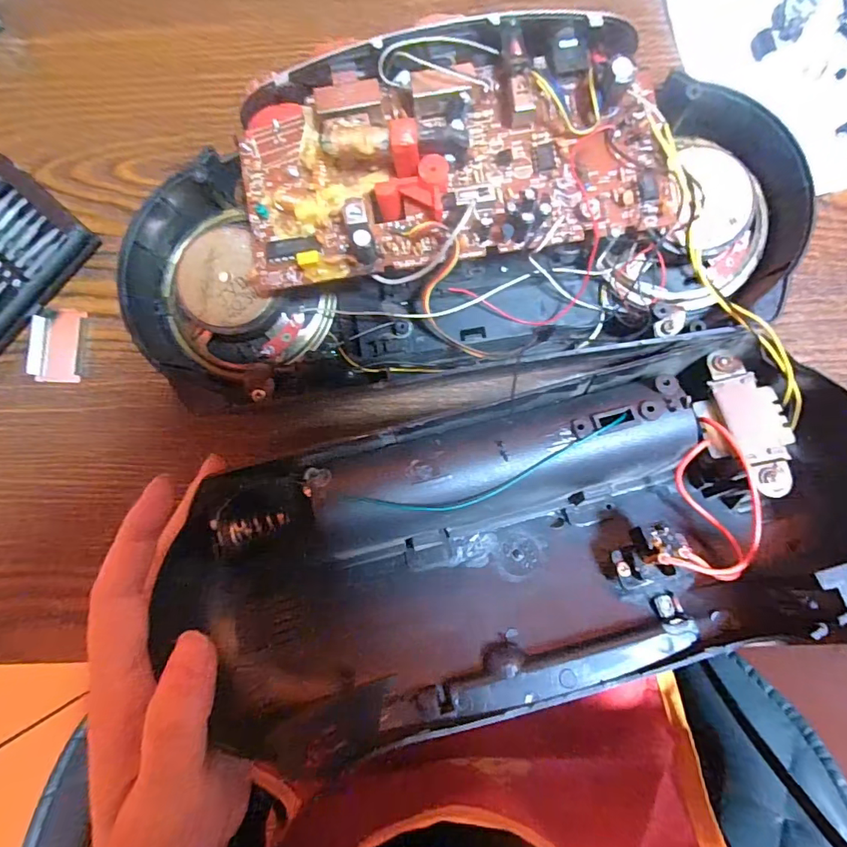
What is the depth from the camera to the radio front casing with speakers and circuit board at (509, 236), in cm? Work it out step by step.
Edge pixels: (117, 259), (807, 160)
Physical size across the view: about 28.3 cm
Size in the image = sqrt((807 - 117)^2 + (259 - 160)^2) = 697 px
Focal length: about 480 px
Depth = focal length * physical size / size in the image = 480 * 28.3 / 697 = 19.5 cm
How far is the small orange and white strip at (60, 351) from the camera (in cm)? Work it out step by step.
Edge pixels: (59, 309), (59, 384)
Physical size across the view: about 3.6 cm
Size in the image = 384 - 309 = 75 px
Depth = focal length * physical size / size in the image = 480 * 3.6 / 75 = 23.0 cm
